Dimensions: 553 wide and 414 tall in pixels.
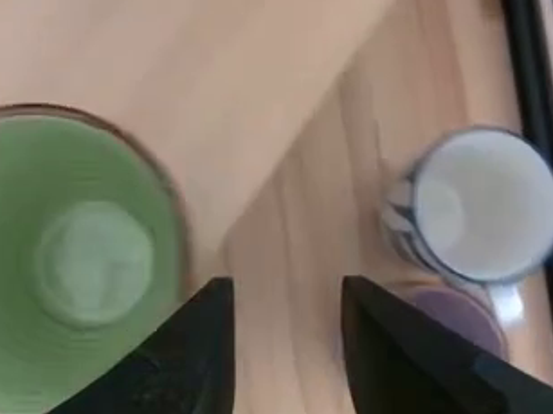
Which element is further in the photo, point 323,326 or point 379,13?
point 323,326

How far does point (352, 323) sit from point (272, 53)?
0.202 metres

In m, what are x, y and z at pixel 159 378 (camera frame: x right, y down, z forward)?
(-0.013, 0.020, 0.066)

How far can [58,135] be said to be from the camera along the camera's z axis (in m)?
0.168

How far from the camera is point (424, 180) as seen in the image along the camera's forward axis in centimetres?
33.1

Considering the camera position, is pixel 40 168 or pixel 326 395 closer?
pixel 40 168

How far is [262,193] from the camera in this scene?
422mm

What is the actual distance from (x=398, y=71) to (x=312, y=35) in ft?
0.584

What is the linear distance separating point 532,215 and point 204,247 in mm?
188

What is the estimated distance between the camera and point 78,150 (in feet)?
0.573

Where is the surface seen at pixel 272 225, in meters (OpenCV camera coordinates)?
(-0.003, 0.013, 0.421)

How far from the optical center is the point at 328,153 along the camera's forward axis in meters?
0.430

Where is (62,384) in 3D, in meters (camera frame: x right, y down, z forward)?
(-0.063, 0.052, 0.168)

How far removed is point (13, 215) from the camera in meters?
0.189

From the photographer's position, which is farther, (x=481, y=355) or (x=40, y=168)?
(x=40, y=168)

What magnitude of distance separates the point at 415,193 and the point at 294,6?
0.123 m

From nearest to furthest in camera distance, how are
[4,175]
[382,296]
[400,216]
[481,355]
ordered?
[481,355] → [382,296] → [4,175] → [400,216]

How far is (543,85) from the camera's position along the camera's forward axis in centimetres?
43.7

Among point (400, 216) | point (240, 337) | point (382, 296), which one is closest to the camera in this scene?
point (382, 296)

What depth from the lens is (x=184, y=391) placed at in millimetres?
64

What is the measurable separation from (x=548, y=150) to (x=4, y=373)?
393 mm

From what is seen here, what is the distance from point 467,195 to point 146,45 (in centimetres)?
19.2

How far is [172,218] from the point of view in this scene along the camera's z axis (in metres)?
0.168
